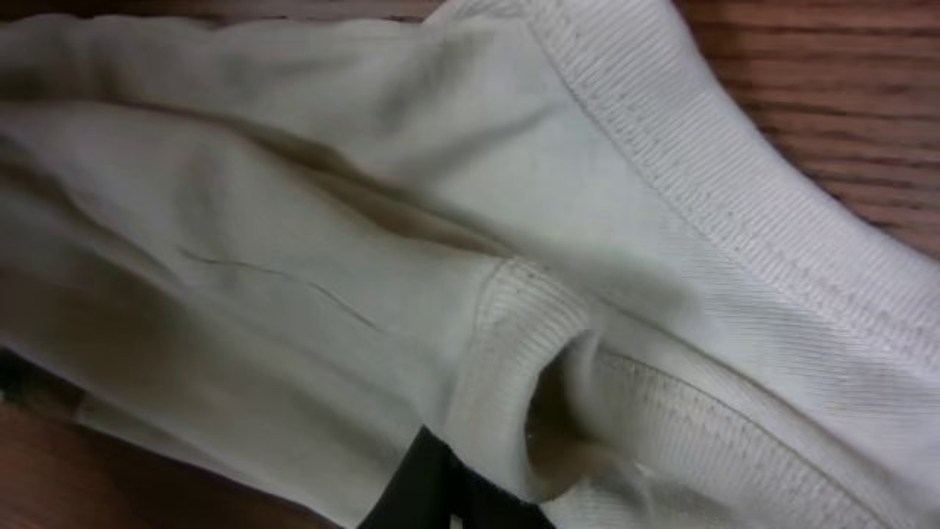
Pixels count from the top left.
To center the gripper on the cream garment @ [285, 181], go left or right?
Left.
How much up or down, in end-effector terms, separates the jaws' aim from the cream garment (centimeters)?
Up by 4.7 cm.
